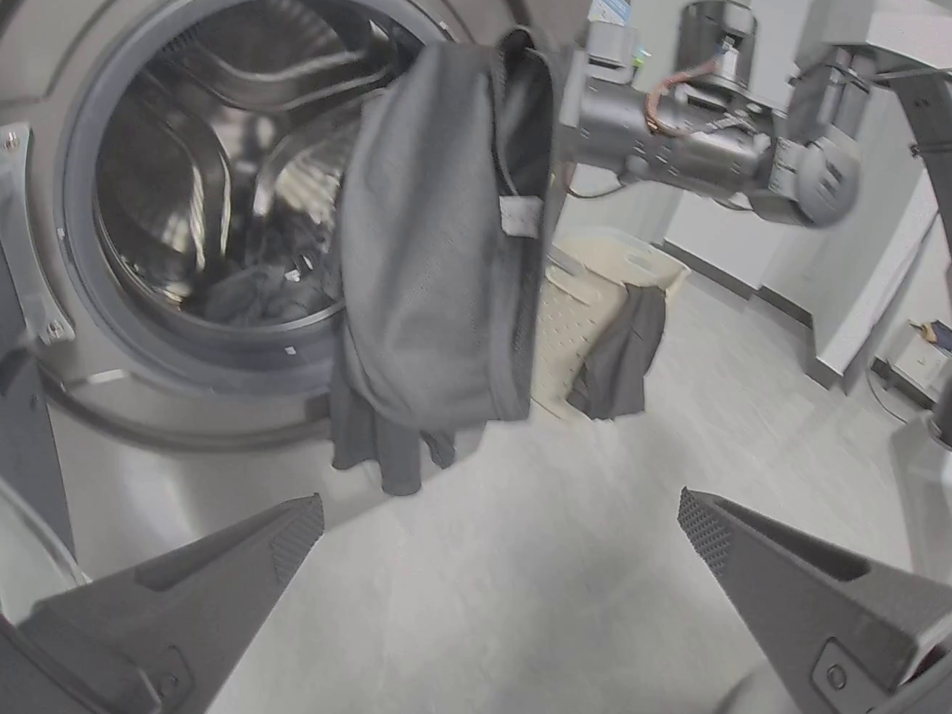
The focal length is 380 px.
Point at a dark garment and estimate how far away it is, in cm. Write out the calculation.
Position in the image: (606, 390)
Opposite edges: (597, 418), (659, 288)
Size in the image = sqrt((659 - 597)**2 + (418 - 288)**2) = 144 px
Actual size ~ 27.0 cm
Distance = focal length * actual size / size in the image = 380 * 27.0 / 144 = 71.2 cm
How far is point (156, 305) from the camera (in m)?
0.244
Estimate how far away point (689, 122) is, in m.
0.196
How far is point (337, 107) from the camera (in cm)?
46.2
